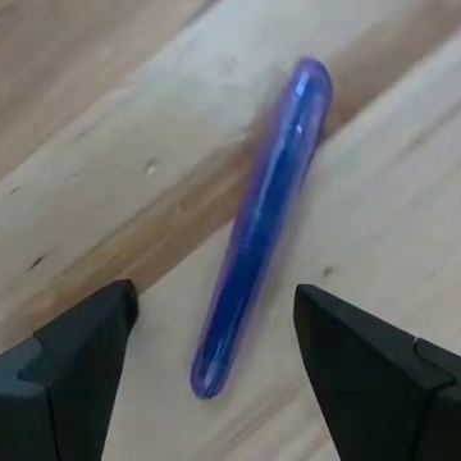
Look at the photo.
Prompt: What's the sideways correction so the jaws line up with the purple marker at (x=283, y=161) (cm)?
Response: right 1.1 centimetres

